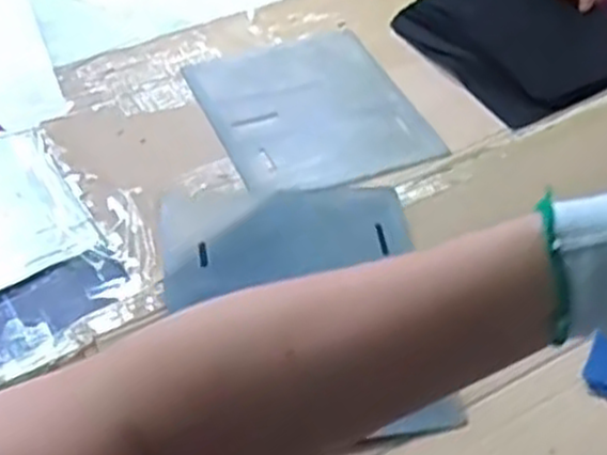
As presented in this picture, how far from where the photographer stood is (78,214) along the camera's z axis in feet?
2.39

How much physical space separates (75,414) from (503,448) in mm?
337

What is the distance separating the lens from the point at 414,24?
3.091 ft

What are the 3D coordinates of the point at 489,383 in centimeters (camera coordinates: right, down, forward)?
(13.6, 11.4, 60.9)

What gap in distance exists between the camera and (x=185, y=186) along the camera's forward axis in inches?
29.20

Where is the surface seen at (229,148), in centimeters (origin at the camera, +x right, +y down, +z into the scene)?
(-6.9, -7.3, 78.5)

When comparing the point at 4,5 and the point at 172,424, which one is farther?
the point at 4,5

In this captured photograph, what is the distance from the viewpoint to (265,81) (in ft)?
2.85

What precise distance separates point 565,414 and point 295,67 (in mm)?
468

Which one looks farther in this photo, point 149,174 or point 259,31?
point 259,31

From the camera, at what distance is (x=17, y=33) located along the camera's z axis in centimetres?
104.5

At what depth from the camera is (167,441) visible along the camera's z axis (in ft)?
1.07

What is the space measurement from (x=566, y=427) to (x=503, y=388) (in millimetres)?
53

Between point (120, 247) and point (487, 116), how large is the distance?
0.38 meters

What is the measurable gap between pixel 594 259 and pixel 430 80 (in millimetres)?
562

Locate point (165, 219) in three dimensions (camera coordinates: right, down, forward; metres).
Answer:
(-0.116, -0.007, 0.707)

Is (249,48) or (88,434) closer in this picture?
(88,434)

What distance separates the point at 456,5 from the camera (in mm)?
968

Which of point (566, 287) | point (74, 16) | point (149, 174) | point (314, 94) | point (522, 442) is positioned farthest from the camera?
point (74, 16)

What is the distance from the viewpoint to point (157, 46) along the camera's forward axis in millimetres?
898

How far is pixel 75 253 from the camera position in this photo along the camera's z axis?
0.70m

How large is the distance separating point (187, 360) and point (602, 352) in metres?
0.39

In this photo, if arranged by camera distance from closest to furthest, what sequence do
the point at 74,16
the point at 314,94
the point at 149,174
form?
the point at 149,174, the point at 314,94, the point at 74,16
